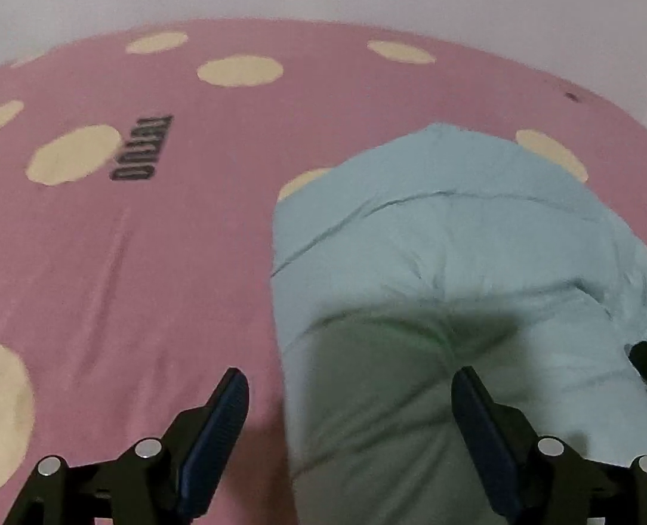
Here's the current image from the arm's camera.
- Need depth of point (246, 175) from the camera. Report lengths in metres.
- Roughly 0.269 m from the viewpoint.
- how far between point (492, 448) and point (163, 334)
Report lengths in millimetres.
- Approximately 168 mm.
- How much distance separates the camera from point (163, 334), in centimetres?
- Close to 18.2 cm.
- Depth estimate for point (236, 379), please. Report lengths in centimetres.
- About 10.4 cm from the camera.
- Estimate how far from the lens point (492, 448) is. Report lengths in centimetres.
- Around 7.4 cm.
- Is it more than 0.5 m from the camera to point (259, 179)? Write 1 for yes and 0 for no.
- 0
